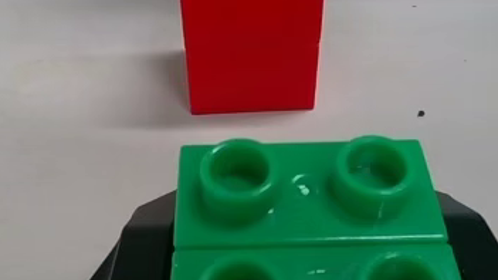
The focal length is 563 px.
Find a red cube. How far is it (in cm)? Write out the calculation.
Position in the image: (252, 10)
Opposite edges: (180, 9), (324, 3)
Apparent span = √((324 − 180)² + (9 − 3)²) = 144 px
True span ≈ 3.0 cm
Depth = focal length × true span / apparent span = 563 × 3.0 / 144 = 11.7 cm
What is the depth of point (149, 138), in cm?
13.2
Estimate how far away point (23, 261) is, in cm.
10.6
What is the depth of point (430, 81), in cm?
14.8
